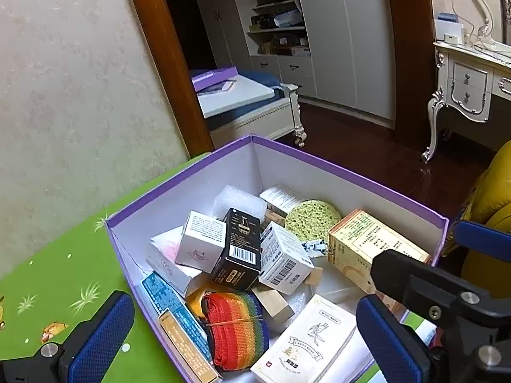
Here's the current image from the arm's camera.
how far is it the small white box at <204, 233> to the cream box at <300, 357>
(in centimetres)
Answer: 12.8
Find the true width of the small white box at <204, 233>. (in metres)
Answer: 0.035
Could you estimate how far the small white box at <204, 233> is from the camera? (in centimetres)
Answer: 22.0
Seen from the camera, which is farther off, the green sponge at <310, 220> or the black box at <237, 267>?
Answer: green sponge
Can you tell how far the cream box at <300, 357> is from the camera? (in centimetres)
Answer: 18.5
